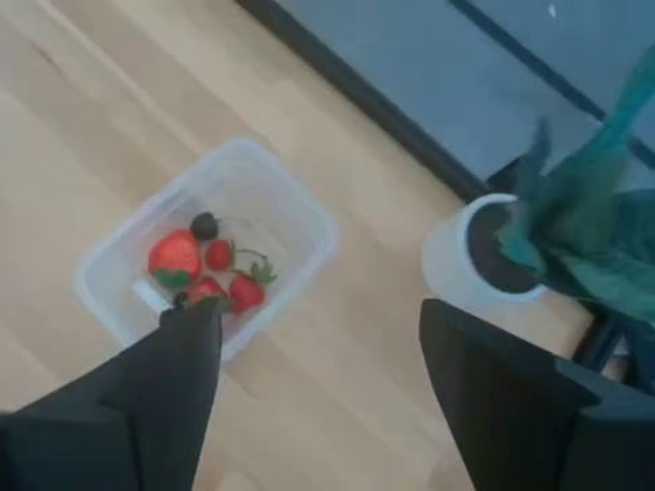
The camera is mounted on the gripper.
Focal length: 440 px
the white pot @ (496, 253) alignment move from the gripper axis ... 16.7 cm right and 8.4 cm down
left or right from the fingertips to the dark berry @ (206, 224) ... left
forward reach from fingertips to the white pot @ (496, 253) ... 25.8 cm
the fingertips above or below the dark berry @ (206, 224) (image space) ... below
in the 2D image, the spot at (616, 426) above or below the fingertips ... below
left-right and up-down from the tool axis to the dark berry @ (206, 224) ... 8.6 cm left and 6.6 cm down
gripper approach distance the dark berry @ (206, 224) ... 28.1 cm
